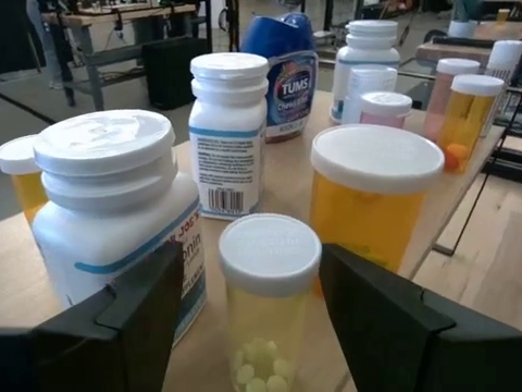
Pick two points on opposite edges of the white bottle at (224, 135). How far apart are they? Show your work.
Actual size ≈ 3.8 cm
Endpoints: (190, 134), (264, 137)
Size in the image = √((264 - 190)² + (137 - 134)²) = 74 px
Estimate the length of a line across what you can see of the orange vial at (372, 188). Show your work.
Actual size ≈ 4.0 cm
Endpoints: (311, 162), (420, 209)
Size in the image = √((420 - 311)² + (209 - 162)²) = 119 px
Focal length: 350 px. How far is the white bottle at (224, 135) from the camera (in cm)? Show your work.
Depth = focal length · actual size / size in the image = 350 · 3.8 / 74 = 18.0 cm
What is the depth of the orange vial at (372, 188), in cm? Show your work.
Depth = focal length · actual size / size in the image = 350 · 4.0 / 119 = 11.8 cm
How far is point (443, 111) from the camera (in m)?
0.275
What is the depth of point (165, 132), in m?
0.094
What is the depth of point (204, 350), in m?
0.133
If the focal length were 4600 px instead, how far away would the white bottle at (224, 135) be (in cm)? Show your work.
Depth = focal length · actual size / size in the image = 4600 · 3.8 / 74 = 236.2 cm
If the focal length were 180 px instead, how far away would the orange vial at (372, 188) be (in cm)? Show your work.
Depth = focal length · actual size / size in the image = 180 · 4.0 / 119 = 6.1 cm
